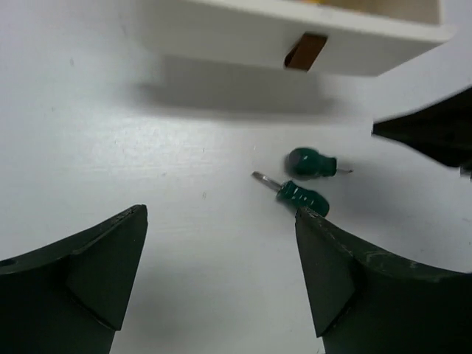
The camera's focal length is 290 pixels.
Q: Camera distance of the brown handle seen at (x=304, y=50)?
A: About 9 inches.
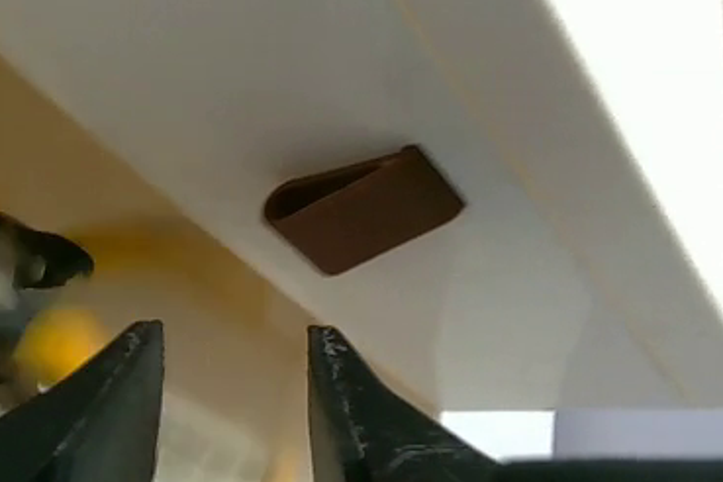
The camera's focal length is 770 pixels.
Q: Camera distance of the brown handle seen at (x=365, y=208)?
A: About 6 inches.
